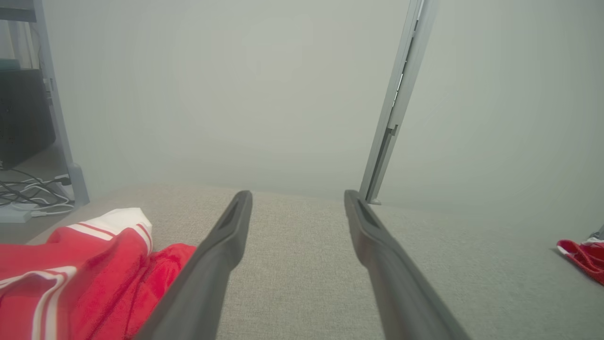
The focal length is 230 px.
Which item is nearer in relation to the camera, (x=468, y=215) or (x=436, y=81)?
(x=436, y=81)

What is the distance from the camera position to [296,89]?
2.108 ft

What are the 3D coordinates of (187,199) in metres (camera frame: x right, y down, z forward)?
(-0.202, 0.030, 0.405)

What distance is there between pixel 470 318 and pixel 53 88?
41.70 inches

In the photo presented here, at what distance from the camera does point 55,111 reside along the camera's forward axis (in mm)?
637

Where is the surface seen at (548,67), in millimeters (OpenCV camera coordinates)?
(695, -325, 613)

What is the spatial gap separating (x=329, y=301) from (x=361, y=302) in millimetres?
35

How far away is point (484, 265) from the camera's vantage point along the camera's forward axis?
331 millimetres

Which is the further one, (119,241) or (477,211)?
(477,211)

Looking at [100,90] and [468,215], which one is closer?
[100,90]

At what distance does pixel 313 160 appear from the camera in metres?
0.728

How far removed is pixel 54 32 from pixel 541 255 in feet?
3.999

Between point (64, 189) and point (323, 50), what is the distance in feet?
4.052

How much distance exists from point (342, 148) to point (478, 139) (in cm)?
42.1

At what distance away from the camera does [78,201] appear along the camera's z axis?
77.6 cm

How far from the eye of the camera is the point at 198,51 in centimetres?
60.0

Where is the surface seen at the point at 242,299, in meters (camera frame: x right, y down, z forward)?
(-0.060, 0.118, 0.232)

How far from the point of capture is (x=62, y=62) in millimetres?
601

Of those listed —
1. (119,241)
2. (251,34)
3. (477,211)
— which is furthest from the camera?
(477,211)

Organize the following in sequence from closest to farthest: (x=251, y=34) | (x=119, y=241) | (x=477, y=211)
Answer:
(x=119, y=241) → (x=251, y=34) → (x=477, y=211)

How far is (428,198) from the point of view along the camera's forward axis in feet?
2.602

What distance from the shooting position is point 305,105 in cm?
66.0

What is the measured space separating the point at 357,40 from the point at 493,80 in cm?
40.6
